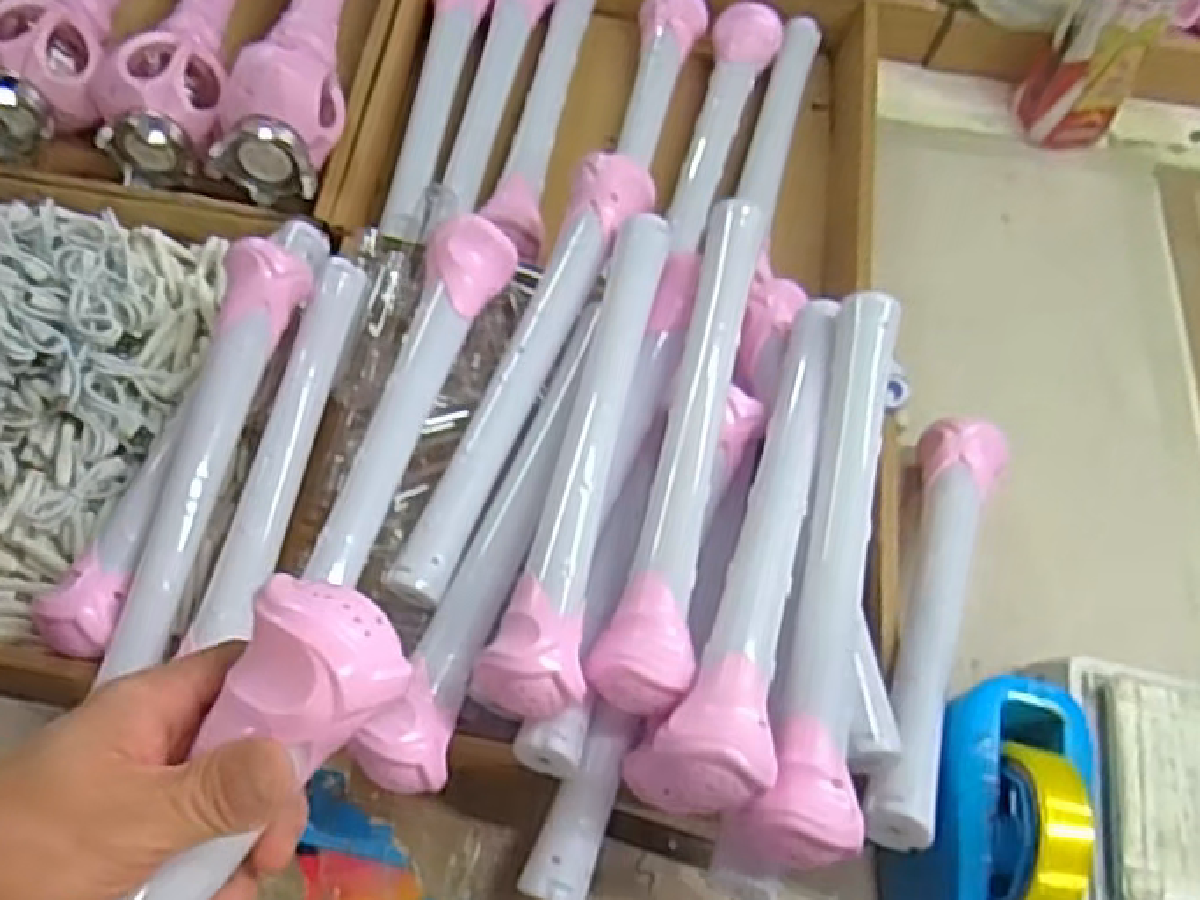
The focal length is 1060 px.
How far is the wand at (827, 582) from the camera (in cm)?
54.3
